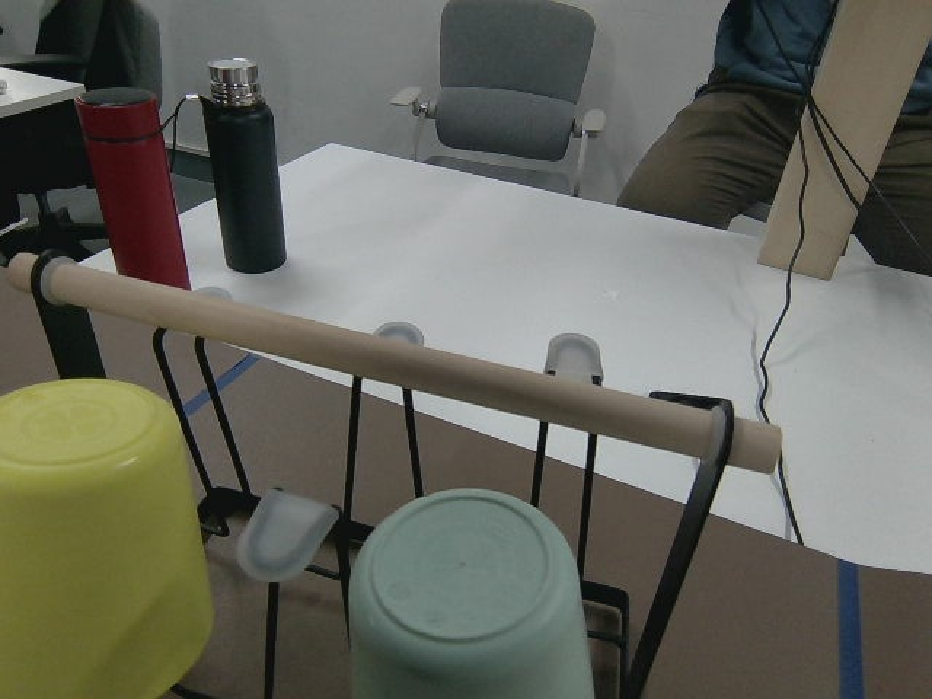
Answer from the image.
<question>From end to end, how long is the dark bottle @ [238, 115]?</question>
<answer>~229mm.</answer>
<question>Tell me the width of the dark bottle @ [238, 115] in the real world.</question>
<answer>~67mm.</answer>
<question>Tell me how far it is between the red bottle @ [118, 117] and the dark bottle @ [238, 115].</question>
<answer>~151mm.</answer>
